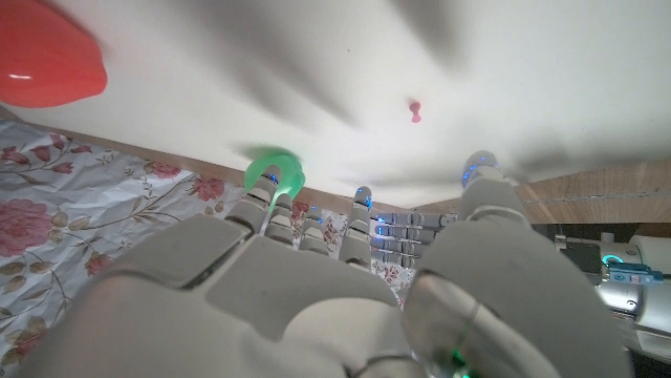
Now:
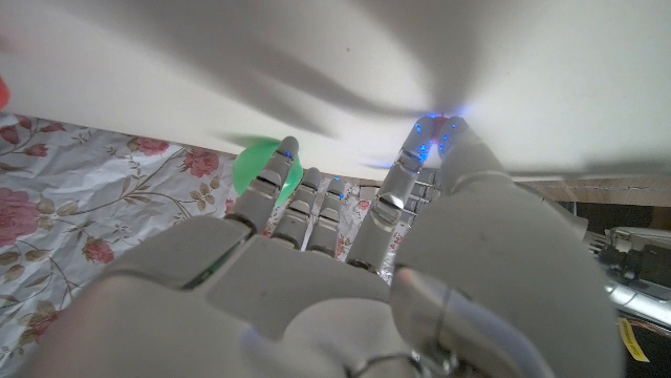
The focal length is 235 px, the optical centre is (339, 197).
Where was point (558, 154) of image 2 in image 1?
[514, 148]
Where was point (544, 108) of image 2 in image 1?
[488, 94]
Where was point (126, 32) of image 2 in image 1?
[202, 35]
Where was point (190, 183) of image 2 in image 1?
[196, 205]
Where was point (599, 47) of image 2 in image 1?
[503, 38]
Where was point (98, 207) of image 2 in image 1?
[107, 223]
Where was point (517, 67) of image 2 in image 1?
[460, 56]
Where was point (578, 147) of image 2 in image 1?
[526, 138]
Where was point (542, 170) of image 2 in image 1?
[509, 172]
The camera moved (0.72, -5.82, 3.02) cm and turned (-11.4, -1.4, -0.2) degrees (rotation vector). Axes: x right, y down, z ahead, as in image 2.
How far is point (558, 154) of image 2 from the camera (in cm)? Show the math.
In image 1: (514, 148)
Lens distortion: small
Corrected for the turn = (514, 148) rotated by (11.4, 1.4, 0.2) degrees = (535, 96)
Shift in y = 96 - 154 = -58 px
Pixels from centre = 96 - 197 = -101 px
Depth = (focal length * move down - pixels from centre * move ahead) / shift = (235 * (-5.82) - (-101) * 3.02) / (-58) = (-1367.7 - (-305.02)) / (-58) = -1062.68 / (-58) = 18.3 cm
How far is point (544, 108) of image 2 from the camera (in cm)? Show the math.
In image 1: (488, 94)
Lens distortion: small, but non-square pixels can throw off triangulation
Estimated depth ≈ 12.1 cm
